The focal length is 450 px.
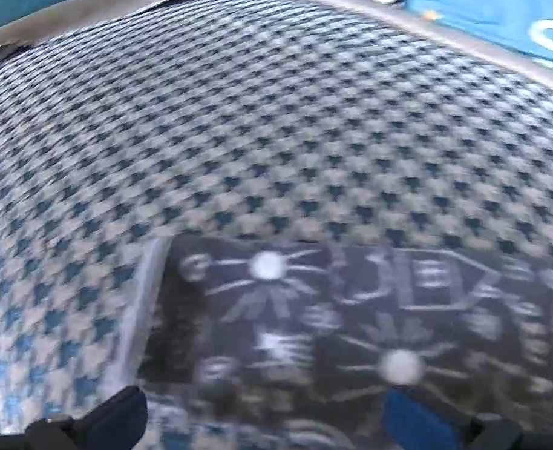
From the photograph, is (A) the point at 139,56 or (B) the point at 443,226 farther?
(A) the point at 139,56

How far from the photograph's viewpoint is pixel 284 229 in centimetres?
25.6

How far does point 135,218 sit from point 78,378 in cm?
11.0

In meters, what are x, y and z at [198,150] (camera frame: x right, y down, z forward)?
(-0.056, -0.054, 0.321)

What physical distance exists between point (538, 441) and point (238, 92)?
35.7cm

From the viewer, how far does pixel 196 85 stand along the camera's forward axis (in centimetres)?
40.2

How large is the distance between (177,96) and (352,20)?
23.7cm

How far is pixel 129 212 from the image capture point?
276mm

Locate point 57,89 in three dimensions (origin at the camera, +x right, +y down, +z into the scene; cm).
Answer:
(-22.6, -14.9, 42.0)

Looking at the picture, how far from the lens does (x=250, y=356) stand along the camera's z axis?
0.20 metres

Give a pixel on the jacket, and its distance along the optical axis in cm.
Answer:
[413,330], 20.3 cm

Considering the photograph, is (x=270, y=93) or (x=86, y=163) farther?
(x=270, y=93)

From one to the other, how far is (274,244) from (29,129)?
10.89 inches

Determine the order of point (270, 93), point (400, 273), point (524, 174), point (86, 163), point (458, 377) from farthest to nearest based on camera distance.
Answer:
point (270, 93) → point (86, 163) → point (524, 174) → point (400, 273) → point (458, 377)

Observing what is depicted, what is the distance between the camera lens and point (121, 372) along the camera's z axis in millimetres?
193

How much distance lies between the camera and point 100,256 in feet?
0.82

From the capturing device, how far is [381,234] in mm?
251

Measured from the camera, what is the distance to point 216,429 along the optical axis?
0.562 ft
